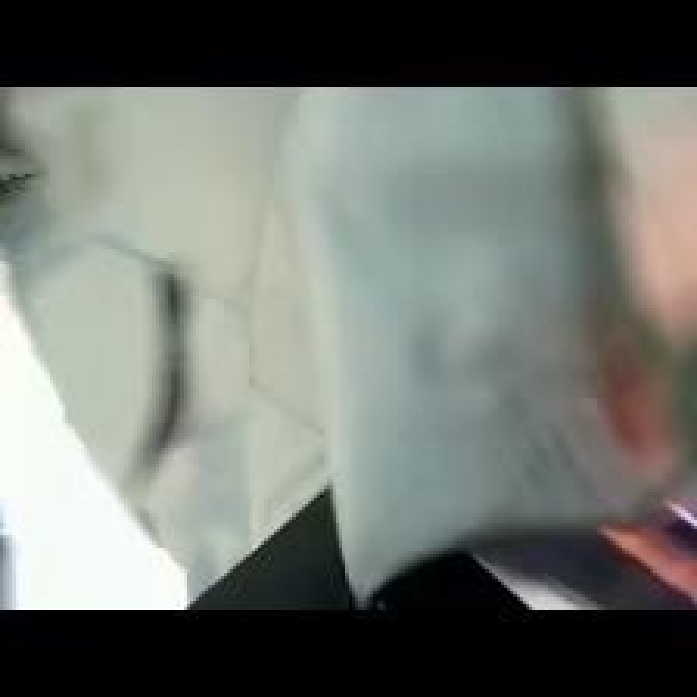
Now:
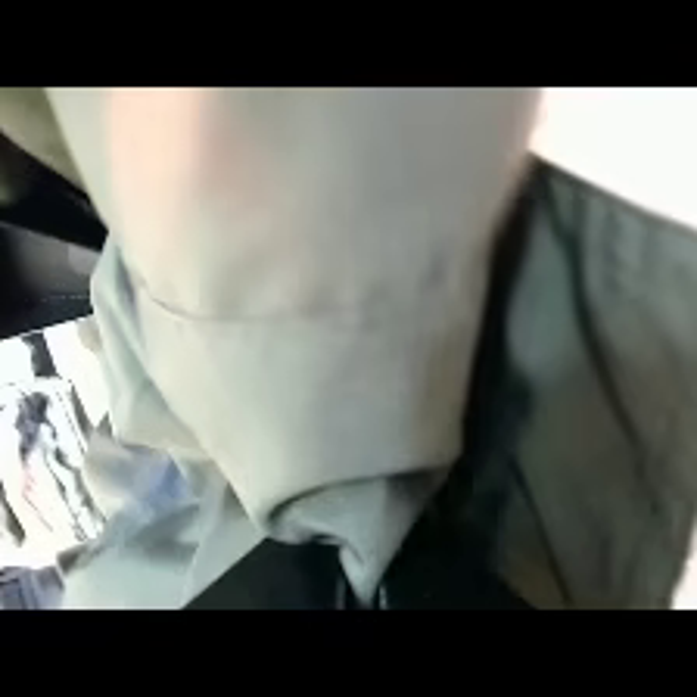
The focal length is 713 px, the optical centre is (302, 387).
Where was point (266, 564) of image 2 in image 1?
on the gripper
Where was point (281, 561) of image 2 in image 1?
on the gripper
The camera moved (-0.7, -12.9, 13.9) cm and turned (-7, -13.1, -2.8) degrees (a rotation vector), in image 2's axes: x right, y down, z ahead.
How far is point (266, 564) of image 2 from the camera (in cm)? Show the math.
Same point in image 1: it moves with the camera, so can't triangulate
Depth by eye: about 11.6 cm
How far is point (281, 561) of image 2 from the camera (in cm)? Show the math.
Same point in image 1: it moves with the camera, so can't triangulate
Depth by eye: about 11.7 cm
